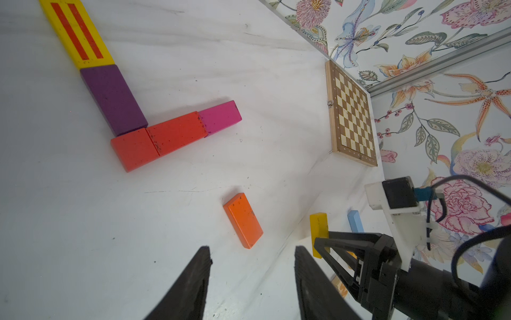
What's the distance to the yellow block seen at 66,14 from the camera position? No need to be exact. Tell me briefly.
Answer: Maybe 6 in.
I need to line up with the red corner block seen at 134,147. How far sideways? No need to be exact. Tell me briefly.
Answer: Probably 4 in to the left.
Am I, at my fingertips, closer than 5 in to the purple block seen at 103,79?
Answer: nope
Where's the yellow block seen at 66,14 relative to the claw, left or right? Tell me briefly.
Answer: Going by the photo, left.
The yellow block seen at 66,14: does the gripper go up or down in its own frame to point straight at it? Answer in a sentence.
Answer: You'd move up.
